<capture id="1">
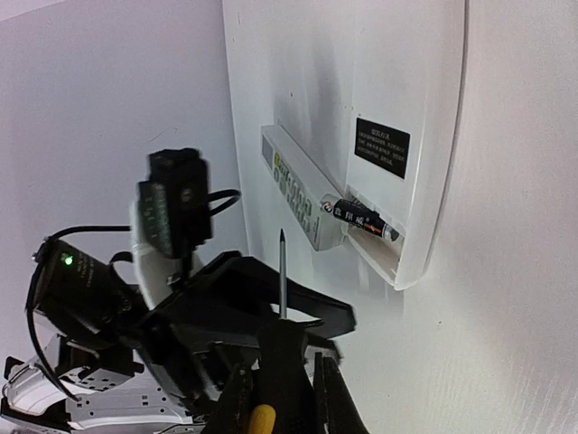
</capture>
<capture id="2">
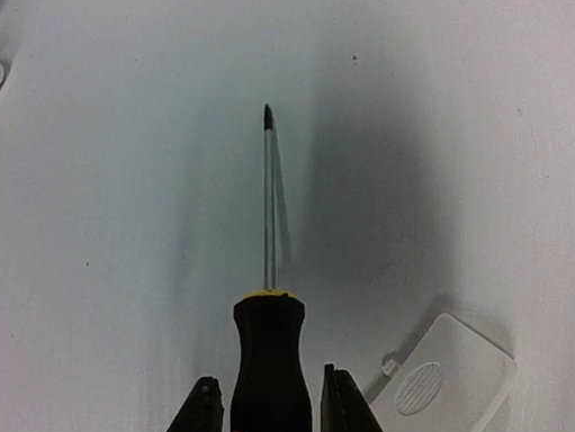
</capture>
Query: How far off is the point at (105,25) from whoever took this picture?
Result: 17.5 cm
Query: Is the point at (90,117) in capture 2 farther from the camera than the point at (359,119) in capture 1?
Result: Yes
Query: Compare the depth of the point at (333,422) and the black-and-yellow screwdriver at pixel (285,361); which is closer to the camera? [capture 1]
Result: The point at (333,422)
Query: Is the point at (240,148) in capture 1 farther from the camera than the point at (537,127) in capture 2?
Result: Yes
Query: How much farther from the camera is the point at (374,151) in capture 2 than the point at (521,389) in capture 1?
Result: 5.7 cm
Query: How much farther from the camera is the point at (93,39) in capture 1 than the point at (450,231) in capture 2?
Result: 37.2 cm
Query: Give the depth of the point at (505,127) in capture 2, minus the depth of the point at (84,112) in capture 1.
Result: -38.3 cm
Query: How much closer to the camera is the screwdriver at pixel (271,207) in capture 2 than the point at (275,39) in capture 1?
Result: 13.3 cm
